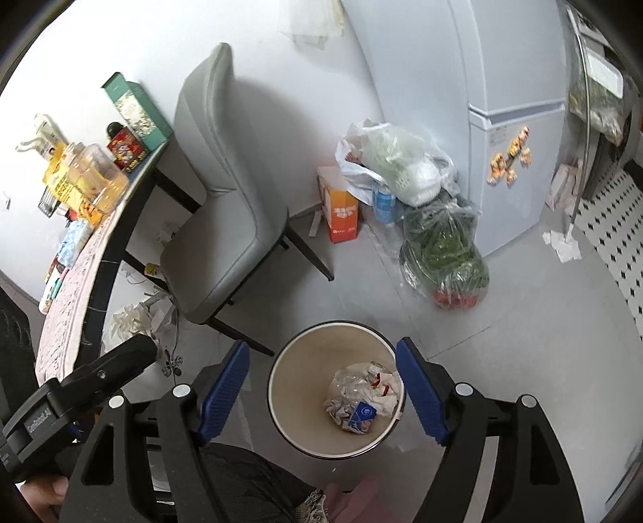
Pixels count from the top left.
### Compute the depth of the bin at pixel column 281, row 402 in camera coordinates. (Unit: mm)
The bin at pixel column 281, row 402 sits about 425 millimeters away.

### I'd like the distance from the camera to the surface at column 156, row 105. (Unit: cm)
58.1 centimeters.

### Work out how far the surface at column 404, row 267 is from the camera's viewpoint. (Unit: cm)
Somewhere near 82.0 centimeters.

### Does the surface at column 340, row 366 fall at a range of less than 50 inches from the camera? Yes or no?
Yes

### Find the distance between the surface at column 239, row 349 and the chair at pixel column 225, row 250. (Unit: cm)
59.7 centimeters or so.

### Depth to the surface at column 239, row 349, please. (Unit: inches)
About 4.1 inches from the camera.

